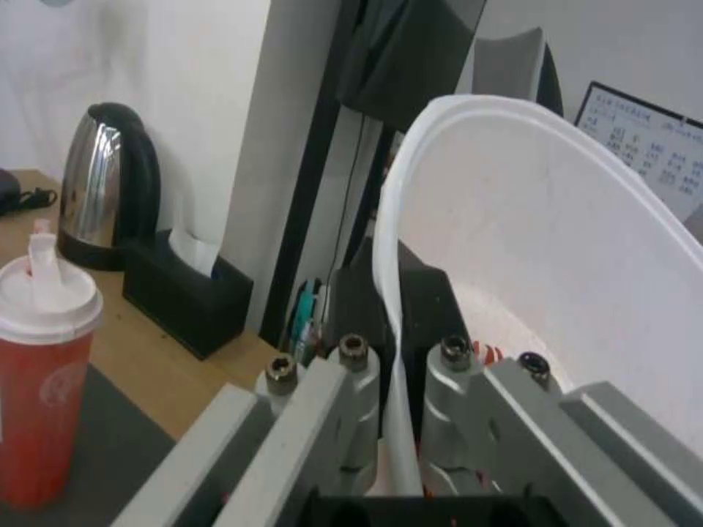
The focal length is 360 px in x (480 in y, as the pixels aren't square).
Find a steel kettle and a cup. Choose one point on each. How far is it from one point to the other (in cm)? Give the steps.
Steel kettle: at (110, 191), depth: about 68.4 cm
Cup: at (50, 319), depth: about 31.6 cm
Offset across the image: about 24.4 cm
Depth offset = 68.4 - 31.6 = 36.8 cm
Straight-line distance = sqrt(offset across the image^2 + depth offset^2) = sqrt(24.4^2 + 36.8^2) = 44.2 cm
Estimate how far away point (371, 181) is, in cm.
129.3
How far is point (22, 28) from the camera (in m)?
0.892
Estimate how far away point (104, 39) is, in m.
0.801
